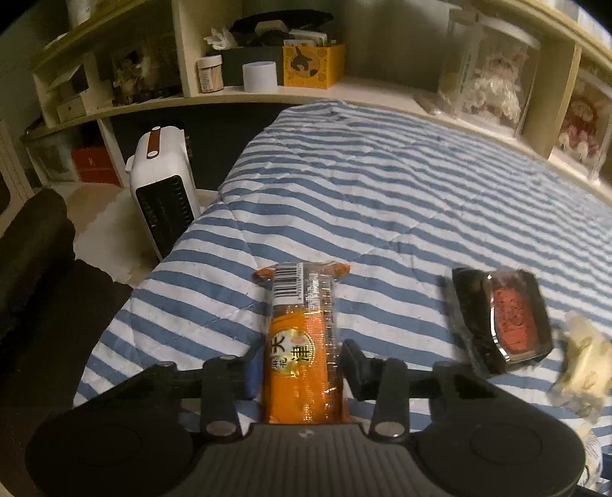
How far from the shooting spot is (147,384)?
77 mm

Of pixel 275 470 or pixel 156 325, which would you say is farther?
pixel 156 325

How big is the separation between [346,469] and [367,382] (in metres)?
0.049

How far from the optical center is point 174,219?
0.404 m

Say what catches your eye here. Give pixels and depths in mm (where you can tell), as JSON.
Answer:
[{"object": "orange snack packet", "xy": [301, 344], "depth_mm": 130}, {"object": "pale yellow bag", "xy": [585, 363]}, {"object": "blue-striped bed", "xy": [382, 190], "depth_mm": 253}, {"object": "white heater", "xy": [165, 190], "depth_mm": 365}]

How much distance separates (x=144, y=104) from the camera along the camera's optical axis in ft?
1.625

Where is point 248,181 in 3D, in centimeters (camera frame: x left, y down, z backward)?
(5.3, -9.2, -25.5)

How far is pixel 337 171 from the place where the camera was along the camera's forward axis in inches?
10.49

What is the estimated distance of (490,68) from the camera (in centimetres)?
30.8

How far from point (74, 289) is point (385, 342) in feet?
1.412

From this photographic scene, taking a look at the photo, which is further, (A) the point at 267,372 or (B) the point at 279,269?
(B) the point at 279,269

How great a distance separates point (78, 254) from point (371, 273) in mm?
742

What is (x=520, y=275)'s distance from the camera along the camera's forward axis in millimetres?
173

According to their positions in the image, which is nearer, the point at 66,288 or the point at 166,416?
the point at 166,416

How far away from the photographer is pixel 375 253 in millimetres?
211

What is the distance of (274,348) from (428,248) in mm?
155

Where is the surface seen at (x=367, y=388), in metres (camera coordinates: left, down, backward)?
(-0.022, 0.040, -0.097)

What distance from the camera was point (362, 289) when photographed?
0.192m
